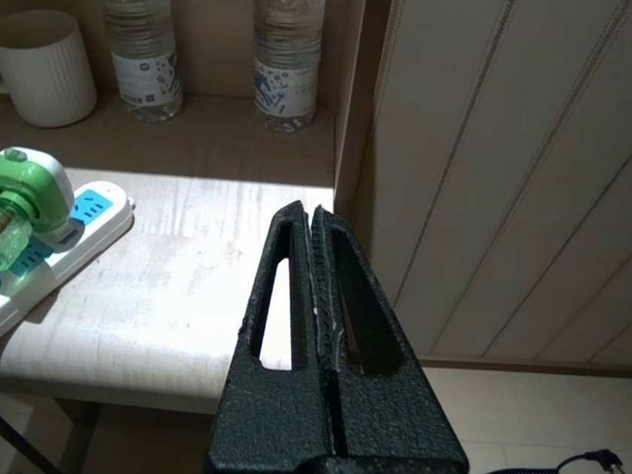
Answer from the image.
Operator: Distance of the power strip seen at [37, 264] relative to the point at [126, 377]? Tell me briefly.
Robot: About 0.118 metres apart.
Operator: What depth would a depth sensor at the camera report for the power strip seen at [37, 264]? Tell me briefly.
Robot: 0.376 metres from the camera.
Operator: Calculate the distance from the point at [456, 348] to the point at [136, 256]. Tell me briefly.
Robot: Roughly 0.917 metres.
